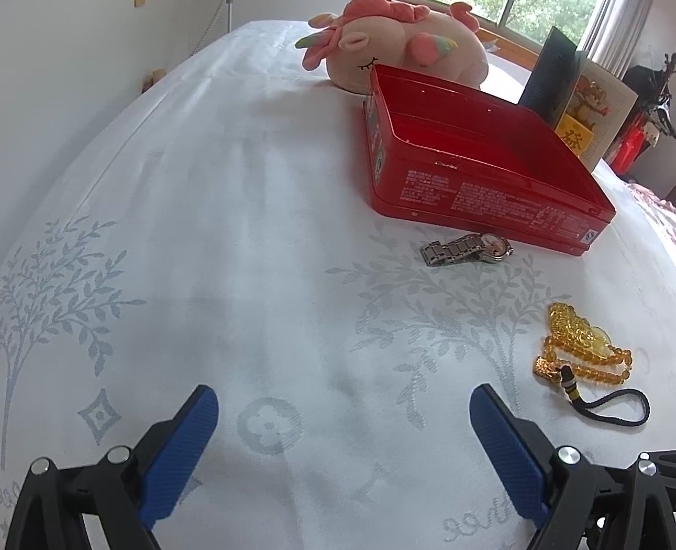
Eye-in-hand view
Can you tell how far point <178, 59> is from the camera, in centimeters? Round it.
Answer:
128 centimeters
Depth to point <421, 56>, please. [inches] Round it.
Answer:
14 inches
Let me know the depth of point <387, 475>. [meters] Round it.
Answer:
0.14 meters
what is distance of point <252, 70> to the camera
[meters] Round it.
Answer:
0.46 meters
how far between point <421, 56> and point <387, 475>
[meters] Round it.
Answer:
0.46 meters
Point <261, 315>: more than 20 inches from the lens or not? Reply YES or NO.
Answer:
NO
